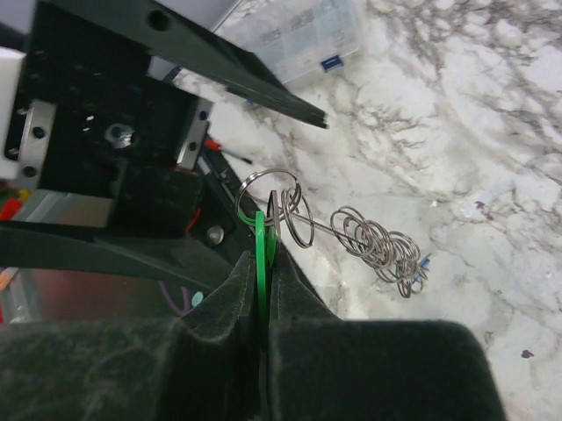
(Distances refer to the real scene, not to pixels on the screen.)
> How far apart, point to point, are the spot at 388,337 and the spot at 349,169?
427 millimeters
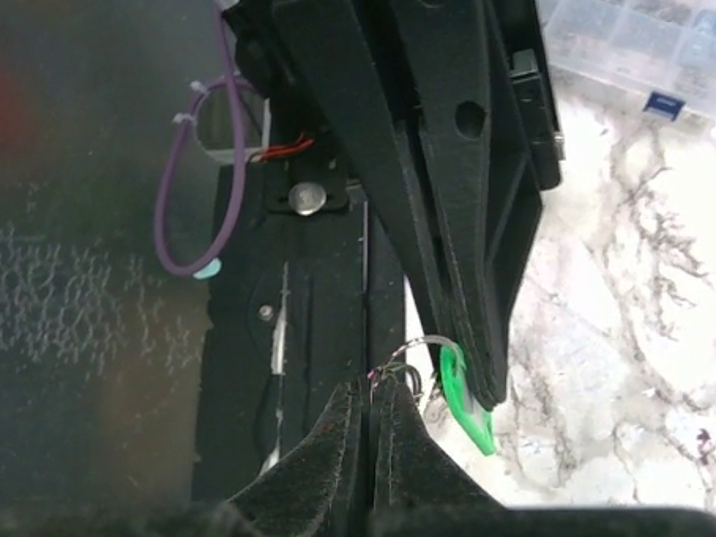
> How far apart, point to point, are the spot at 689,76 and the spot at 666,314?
188 millimeters
